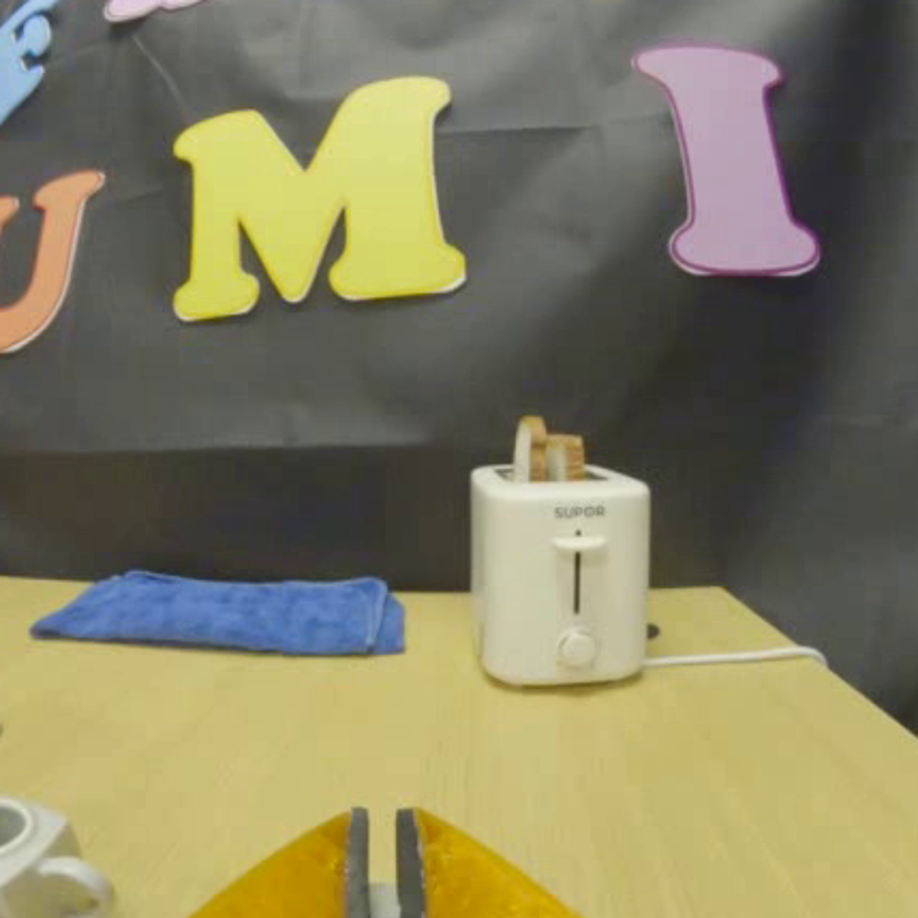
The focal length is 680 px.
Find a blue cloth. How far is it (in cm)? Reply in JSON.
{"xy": [161, 610], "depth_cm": 61.7}
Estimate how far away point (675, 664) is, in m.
0.495
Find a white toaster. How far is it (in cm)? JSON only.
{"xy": [561, 529], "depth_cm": 44.9}
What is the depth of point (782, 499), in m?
0.604
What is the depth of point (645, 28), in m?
0.532
